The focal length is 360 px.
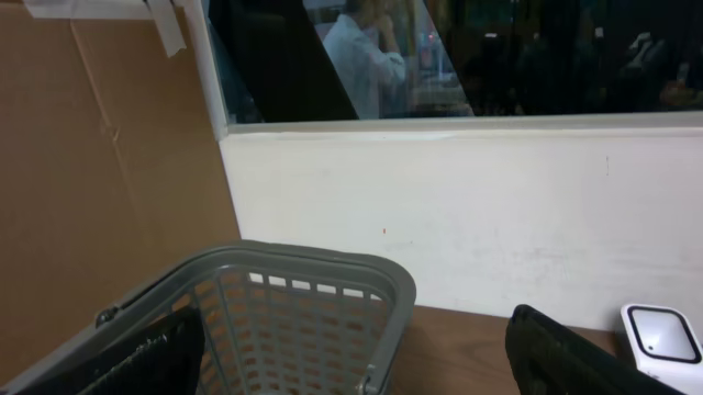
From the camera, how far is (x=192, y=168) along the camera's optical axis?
66.4 cm

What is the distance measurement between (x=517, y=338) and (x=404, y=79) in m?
0.608

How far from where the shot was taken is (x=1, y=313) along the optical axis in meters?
0.412

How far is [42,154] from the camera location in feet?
1.453

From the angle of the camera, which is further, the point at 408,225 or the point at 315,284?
the point at 408,225

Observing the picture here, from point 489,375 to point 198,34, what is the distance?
2.560 feet

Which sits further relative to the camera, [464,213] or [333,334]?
[464,213]

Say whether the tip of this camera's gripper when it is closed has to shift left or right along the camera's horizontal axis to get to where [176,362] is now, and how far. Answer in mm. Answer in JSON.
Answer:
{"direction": "left", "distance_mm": 41}

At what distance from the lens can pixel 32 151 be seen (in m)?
0.433

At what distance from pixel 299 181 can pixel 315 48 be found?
253 millimetres

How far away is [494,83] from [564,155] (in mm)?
163

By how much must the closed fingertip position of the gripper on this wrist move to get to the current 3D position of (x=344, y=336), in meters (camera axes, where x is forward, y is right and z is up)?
(0.329, -0.011, -0.131)

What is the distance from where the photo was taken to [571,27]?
0.544 m

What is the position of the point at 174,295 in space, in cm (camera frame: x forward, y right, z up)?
(40.3, -20.5, -11.1)

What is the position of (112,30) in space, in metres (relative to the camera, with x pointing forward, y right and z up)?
(0.516, -0.354, 0.246)

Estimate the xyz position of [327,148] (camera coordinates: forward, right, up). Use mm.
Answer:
(663, -49, 92)

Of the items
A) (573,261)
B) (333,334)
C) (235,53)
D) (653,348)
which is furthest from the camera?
(235,53)

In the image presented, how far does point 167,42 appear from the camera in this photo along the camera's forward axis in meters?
0.602

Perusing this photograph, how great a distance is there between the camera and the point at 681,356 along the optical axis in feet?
1.604

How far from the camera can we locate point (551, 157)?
0.553 m

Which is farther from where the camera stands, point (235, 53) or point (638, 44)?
point (235, 53)

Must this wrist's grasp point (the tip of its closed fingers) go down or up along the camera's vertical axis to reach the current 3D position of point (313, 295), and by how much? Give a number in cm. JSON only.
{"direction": "down", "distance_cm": 8.3}

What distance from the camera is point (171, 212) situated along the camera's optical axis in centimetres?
62.6

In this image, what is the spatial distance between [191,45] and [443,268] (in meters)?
0.627

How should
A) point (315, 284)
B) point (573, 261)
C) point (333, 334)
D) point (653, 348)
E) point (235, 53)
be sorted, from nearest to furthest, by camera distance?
1. point (315, 284)
2. point (333, 334)
3. point (653, 348)
4. point (573, 261)
5. point (235, 53)

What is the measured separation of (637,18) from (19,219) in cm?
87.3

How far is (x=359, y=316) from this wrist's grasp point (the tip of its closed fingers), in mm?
326
